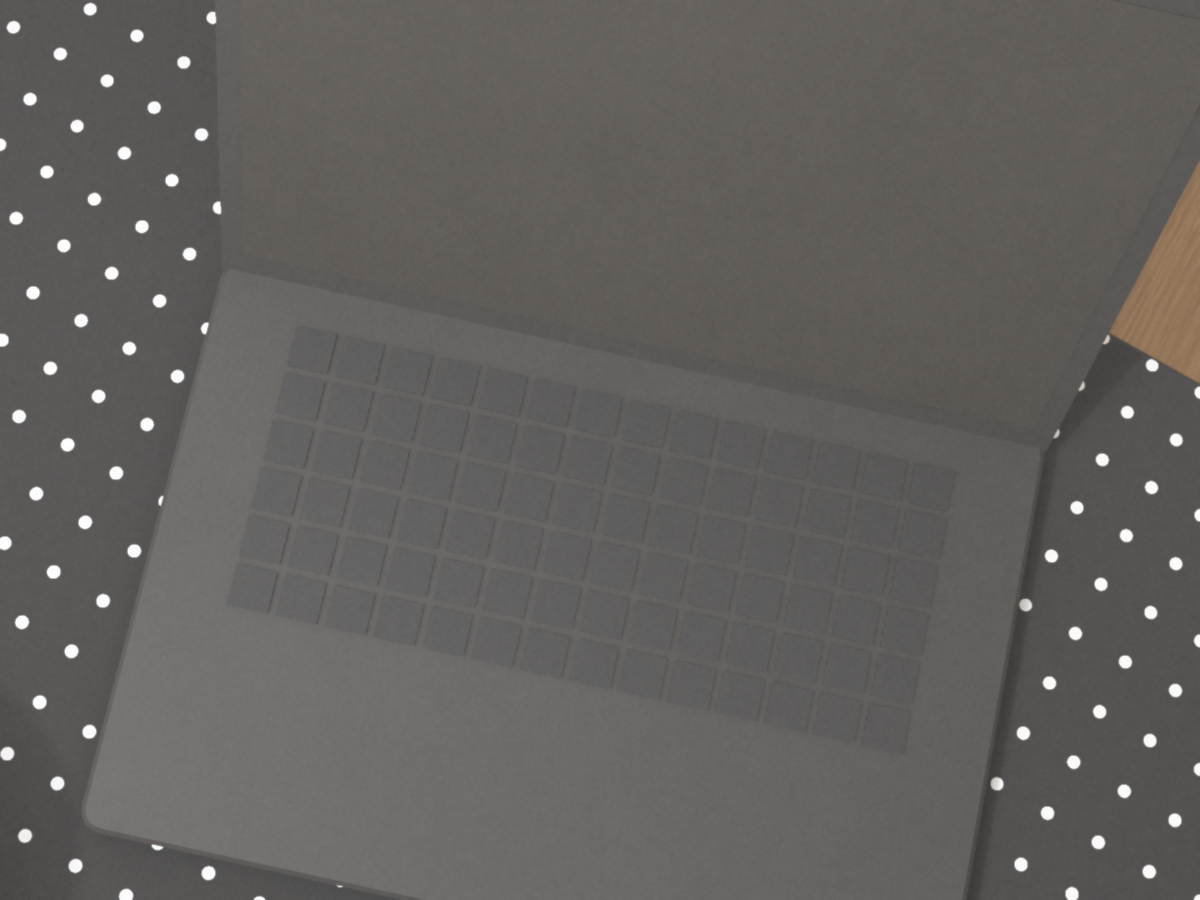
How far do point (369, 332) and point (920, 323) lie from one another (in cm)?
21.2

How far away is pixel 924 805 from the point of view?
0.633 m

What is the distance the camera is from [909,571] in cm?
64.6

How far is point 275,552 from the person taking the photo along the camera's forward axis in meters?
0.638

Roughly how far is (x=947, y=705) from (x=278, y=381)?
28.6cm

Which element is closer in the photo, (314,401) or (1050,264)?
(1050,264)

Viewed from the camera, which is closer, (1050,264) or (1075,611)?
(1050,264)

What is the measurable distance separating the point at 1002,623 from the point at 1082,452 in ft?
0.261

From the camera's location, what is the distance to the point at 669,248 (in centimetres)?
61.2

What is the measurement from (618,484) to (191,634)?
6.77 inches

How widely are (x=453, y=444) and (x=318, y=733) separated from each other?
0.396 ft

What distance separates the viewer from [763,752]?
63.4 cm

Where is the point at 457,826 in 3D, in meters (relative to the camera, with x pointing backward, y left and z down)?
(-0.626, 0.053, 0.141)

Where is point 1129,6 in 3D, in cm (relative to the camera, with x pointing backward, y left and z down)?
(-51.3, -16.2, -13.6)

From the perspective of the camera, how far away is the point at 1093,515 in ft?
2.183

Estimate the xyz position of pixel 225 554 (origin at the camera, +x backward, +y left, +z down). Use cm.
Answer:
(-63.8, 14.3, 4.0)

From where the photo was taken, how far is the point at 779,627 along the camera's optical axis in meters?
0.642

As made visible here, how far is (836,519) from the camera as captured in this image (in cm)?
64.8

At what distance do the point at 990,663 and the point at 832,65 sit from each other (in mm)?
241

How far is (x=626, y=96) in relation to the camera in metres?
0.566
